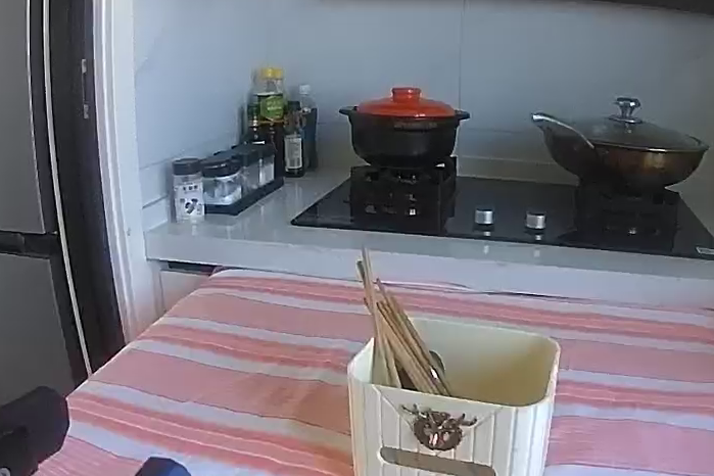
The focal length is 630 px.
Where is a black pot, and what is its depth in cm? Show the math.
Pixel: (389, 142)
Edges: (351, 136), (456, 140)
Apparent span = √((456 − 351)² + (140 − 136)²) = 105 px
Actual span ≈ 20.0 cm
Depth = focal length × actual span / apparent span = 630 × 20.0 / 105 = 120.0 cm
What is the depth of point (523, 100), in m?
1.413
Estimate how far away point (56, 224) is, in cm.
96.9
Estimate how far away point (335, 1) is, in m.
1.385
